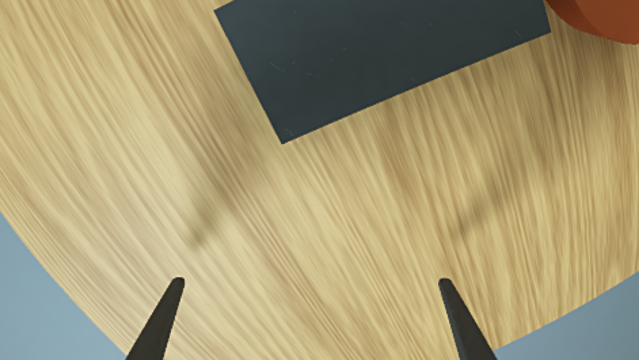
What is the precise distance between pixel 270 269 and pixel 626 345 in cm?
219.1

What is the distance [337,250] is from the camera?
0.157 metres

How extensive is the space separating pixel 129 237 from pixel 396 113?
0.110m

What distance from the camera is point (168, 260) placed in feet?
0.512

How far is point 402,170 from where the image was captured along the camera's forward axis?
0.144 m

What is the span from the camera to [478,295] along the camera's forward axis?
6.84 inches

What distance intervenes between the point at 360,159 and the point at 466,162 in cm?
3.9

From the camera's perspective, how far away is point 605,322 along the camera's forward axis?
1.434 metres

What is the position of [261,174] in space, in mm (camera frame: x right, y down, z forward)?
(-20, -2, 142)

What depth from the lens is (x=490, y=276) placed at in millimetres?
169

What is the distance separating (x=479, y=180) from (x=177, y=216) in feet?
0.367

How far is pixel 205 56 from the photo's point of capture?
12.2 cm

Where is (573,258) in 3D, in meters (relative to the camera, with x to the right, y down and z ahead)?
(0.118, 0.038, 0.169)

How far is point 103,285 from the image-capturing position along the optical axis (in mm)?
162
